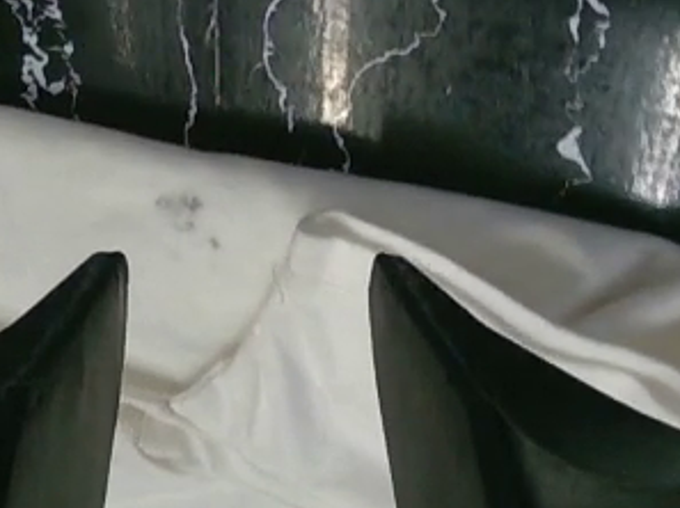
**Question:** How far from the camera would you say the point at <669, 124> is? Round it. Answer in a sentence.
**Answer:** From where the picture was taken, the point at <669, 124> is about 20 centimetres away.

**Question:** How far away does the point at <170, 99> sit from the point where this was shot? Round it. Answer in a sentence.
**Answer:** The z-distance from the camera to the point at <170, 99> is 24 centimetres.

**Question:** Find the depth of the point at <367, 499>. Round it. Answer in a sentence.
**Answer:** In this image, the depth of the point at <367, 499> is roughly 27 centimetres.

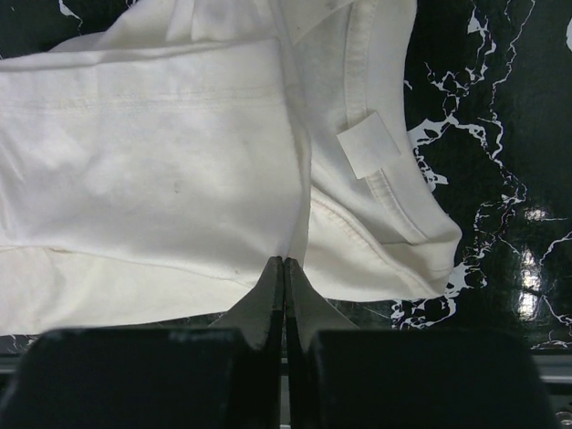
**Question:** How far from the camera would you say the point at <235, 26> is? Round it. Answer in a sentence.
**Answer:** From where the picture was taken, the point at <235, 26> is about 15 centimetres away.

**Question:** How far away does the point at <244, 56> sit from the point where this was shot? Round it. Answer in a sentence.
**Answer:** The z-distance from the camera to the point at <244, 56> is 15 centimetres.

**Question:** Find the depth of the point at <424, 176>. Round it. Answer in a sentence.
**Answer:** In this image, the depth of the point at <424, 176> is roughly 21 centimetres.

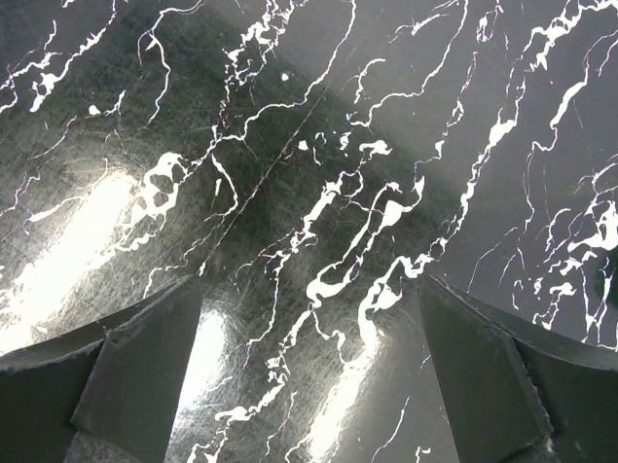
**Question:** How far from the camera would you say the point at <404, 364> is? Round it. Answer in a sentence.
**Answer:** From where the picture was taken, the point at <404, 364> is about 28 centimetres away.

**Question:** How far away does the point at <397, 68> sit from the point where this was shot? Round it. Answer in a sentence.
**Answer:** The z-distance from the camera to the point at <397, 68> is 28 centimetres.

**Question:** Find the depth of the point at <224, 27>. Round it. Answer in a sentence.
**Answer:** In this image, the depth of the point at <224, 27> is roughly 26 centimetres.

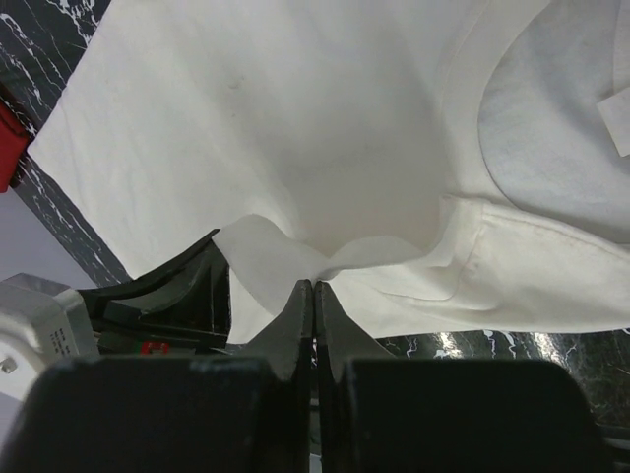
**Question:** How far from the camera would you say the point at <35, 231> is? Round it. Answer in a sentence.
**Answer:** From where the picture was taken, the point at <35, 231> is about 73 centimetres away.

**Question:** How far away does the point at <385, 333> sit from the point where this was shot? Round it. Answer in a sentence.
**Answer:** The z-distance from the camera to the point at <385, 333> is 36 centimetres.

**Question:** Find the depth of the point at <404, 135>. Round it. Answer in a sentence.
**Answer:** In this image, the depth of the point at <404, 135> is roughly 25 centimetres.

